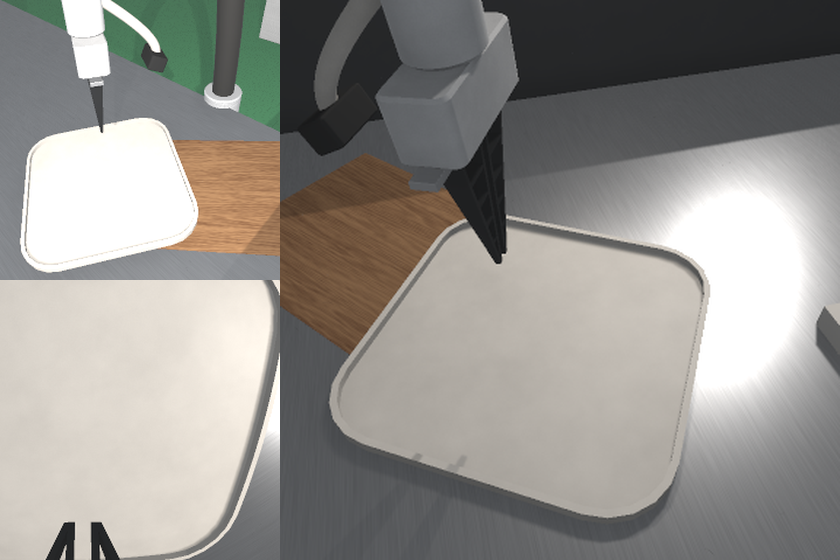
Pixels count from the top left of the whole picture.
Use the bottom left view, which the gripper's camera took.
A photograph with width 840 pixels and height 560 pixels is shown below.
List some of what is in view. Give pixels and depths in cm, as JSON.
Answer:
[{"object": "tray", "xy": [80, 387], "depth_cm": 22.6}]

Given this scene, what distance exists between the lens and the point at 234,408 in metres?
0.269

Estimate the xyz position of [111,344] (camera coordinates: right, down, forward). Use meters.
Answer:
(-0.019, -0.053, 0.219)

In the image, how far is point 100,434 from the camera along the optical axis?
0.807 feet

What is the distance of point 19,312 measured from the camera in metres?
0.192

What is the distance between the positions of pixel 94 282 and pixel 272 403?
0.592 feet

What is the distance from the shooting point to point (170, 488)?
288 mm

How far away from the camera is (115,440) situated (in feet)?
0.827

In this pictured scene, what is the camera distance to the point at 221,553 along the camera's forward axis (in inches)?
14.27

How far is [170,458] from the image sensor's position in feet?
0.897

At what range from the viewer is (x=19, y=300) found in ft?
0.618

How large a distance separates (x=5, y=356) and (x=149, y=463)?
14.6 centimetres

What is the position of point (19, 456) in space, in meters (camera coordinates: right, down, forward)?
(-0.095, 0.029, 0.236)

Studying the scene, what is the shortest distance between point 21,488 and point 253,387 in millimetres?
217
